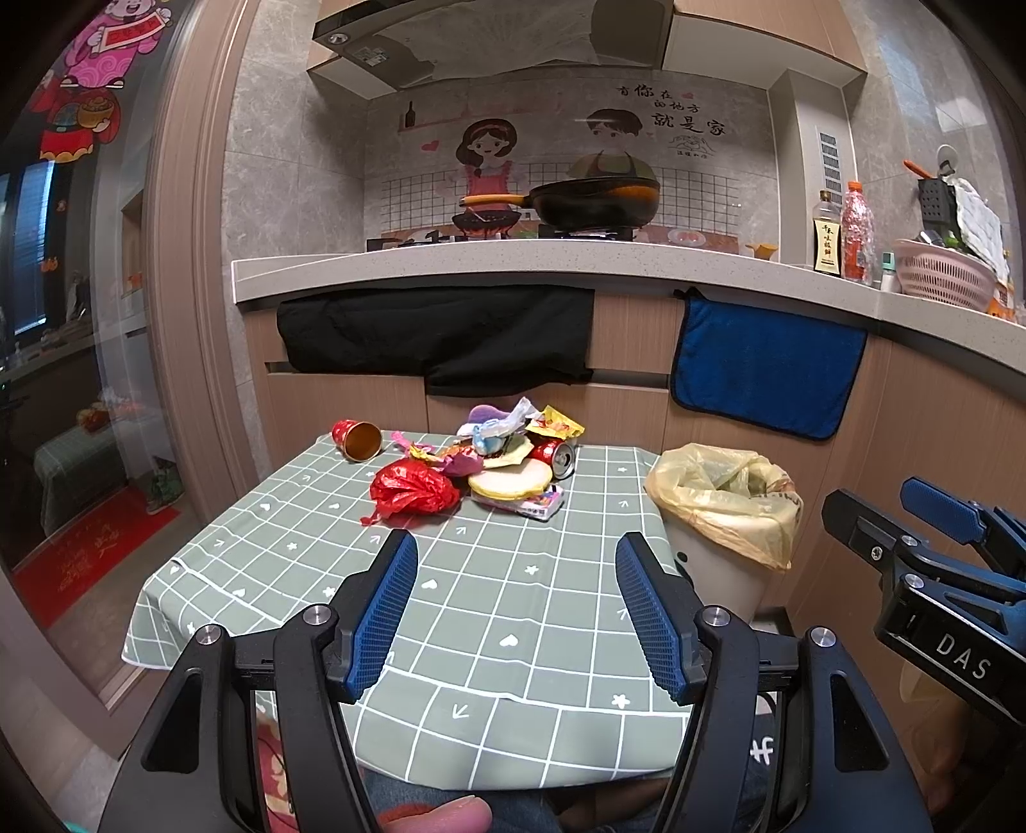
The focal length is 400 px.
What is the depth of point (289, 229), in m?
0.844
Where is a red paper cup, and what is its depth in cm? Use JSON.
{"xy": [356, 437], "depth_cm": 61.8}
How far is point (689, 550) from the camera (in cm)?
46.5
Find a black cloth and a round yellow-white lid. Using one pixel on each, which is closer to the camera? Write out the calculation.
Black cloth: at (443, 337), depth ≈ 65.1 cm
Round yellow-white lid: at (509, 479), depth ≈ 49.2 cm
Depths: 49.2 < 65.1
Answer: round yellow-white lid
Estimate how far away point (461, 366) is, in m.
0.671
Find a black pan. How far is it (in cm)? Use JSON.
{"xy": [596, 202], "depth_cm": 70.1}
